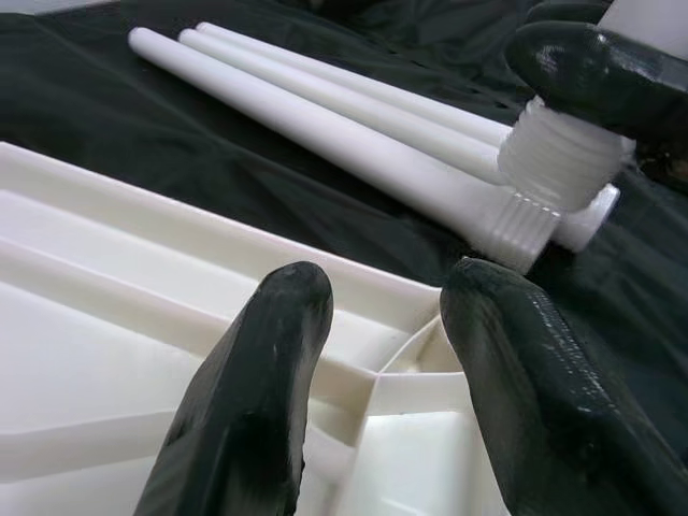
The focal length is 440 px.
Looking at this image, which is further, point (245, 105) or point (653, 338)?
point (245, 105)

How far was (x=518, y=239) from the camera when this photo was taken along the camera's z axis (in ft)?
0.803

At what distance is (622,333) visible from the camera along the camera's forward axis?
0.223 metres

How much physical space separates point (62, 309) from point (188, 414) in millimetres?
143

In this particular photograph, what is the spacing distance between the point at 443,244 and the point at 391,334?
0.277ft

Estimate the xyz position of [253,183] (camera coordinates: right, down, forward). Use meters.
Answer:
(-0.061, -0.046, 0.268)

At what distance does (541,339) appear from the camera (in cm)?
6.4

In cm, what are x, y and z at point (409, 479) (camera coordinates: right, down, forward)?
(1.9, 7.4, 14.6)

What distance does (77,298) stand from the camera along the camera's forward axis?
0.567 ft

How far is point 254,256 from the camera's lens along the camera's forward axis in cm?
20.5

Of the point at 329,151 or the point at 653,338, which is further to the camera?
the point at 329,151

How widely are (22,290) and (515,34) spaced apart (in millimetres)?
222

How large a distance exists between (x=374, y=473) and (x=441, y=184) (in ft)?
0.571

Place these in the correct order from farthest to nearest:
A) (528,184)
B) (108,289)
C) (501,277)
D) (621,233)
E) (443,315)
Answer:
(621,233) > (528,184) > (108,289) > (443,315) > (501,277)

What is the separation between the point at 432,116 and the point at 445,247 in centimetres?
13.0

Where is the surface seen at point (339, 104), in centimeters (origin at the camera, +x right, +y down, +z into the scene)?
(-1.0, -11.9, 33.8)

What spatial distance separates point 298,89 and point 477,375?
1.058ft

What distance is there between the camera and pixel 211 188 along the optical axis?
0.257 m

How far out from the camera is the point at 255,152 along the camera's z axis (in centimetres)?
29.6

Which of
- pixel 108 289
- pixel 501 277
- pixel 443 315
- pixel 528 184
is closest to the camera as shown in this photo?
pixel 501 277

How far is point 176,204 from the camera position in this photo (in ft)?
0.695

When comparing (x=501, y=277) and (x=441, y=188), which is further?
(x=441, y=188)

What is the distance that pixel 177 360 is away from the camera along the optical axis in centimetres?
16.2
